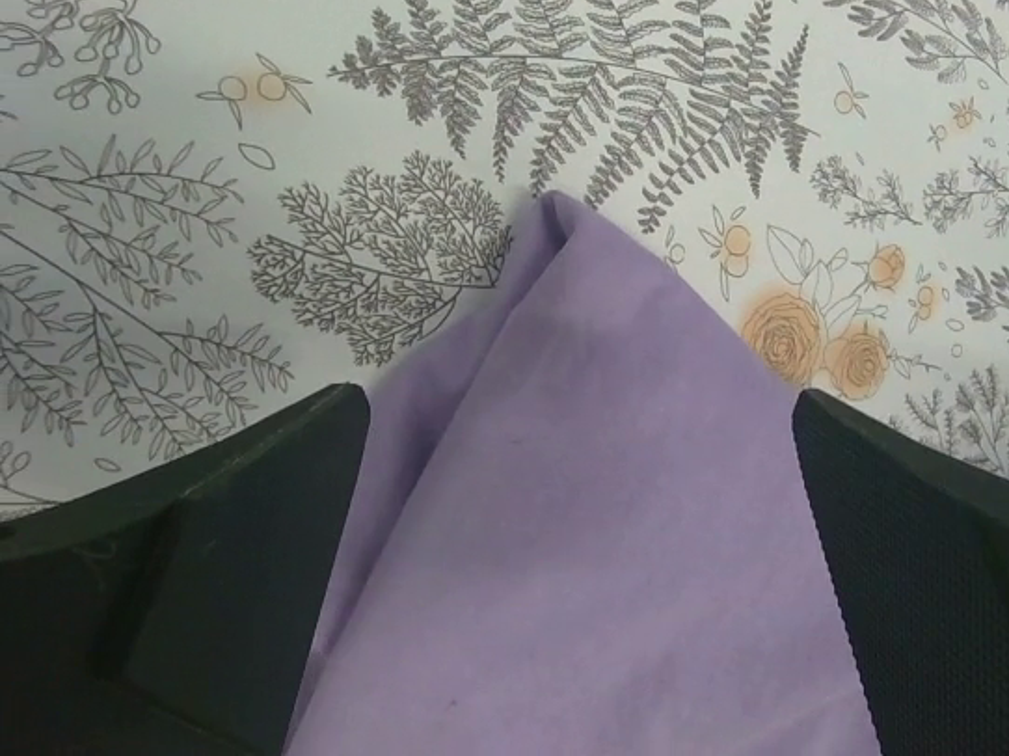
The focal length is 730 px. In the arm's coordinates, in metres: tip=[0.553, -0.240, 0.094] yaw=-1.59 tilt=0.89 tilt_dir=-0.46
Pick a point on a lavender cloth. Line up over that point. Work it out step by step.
Lavender cloth: pixel (592, 580)
Where the gripper would land: (466, 357)
Gap right in the image ≈ 0.045 m
Gap up in the image ≈ -0.078 m
Image right, in the arm's axes = (cos(yaw), sin(yaw)) = (cos(-1.59), sin(-1.59)) = (-0.019, -1.000)
Image up, in the arm's axes = (-sin(yaw), cos(yaw)) = (1.000, -0.019)
Move = gap right · image right + gap up · image up = 0.045 · (-0.019, -1.000) + (-0.078) · (1.000, -0.019) = (-0.079, -0.044) m
Target = tip + move = (0.553, -0.240) + (-0.079, -0.044) = (0.474, -0.284) m
Distance to move = √((-0.079)² + (-0.044)²) = 0.090 m
Lined up before the move (within 0.02 m)? 0.090 ≥ 0.02, so no
